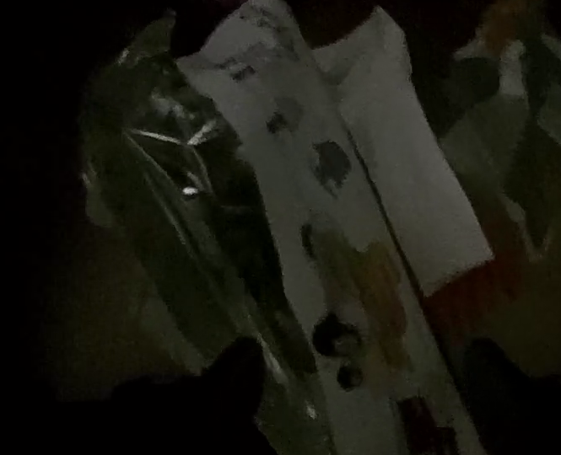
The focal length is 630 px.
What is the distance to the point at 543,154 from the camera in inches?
9.78

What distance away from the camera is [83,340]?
0.256m

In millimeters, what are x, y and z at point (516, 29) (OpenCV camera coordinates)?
(102, -88, 254)

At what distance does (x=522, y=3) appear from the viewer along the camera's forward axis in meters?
0.255

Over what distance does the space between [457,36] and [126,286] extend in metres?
0.180

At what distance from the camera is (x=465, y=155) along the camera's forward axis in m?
0.228

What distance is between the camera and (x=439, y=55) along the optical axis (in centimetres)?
26.3

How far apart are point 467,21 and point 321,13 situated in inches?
2.62

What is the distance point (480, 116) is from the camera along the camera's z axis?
21.7 centimetres

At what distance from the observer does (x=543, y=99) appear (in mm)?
252

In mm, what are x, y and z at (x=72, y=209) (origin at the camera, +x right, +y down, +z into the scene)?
(-91, -7, 267)

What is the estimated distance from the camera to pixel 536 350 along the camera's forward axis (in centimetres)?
24.3

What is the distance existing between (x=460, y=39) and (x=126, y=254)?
0.172 meters

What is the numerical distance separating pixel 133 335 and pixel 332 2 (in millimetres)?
170

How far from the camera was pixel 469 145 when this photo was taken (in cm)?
22.5

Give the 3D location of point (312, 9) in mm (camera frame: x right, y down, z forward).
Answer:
(13, -98, 274)

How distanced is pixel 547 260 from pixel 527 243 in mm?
16

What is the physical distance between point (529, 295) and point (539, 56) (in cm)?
10.6

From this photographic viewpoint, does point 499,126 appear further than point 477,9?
No
